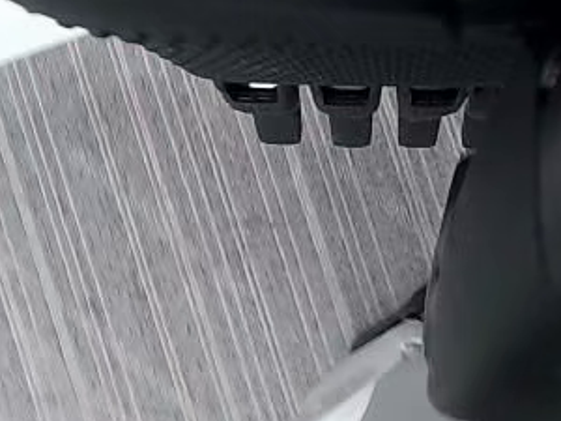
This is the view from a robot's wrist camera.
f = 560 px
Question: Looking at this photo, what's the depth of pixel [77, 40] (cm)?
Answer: 69.3

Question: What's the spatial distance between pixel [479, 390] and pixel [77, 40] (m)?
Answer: 0.705

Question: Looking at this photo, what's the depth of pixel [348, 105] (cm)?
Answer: 12.0

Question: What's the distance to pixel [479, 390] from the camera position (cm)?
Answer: 7.1

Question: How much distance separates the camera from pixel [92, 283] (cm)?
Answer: 68.0

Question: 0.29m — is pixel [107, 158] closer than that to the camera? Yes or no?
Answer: no

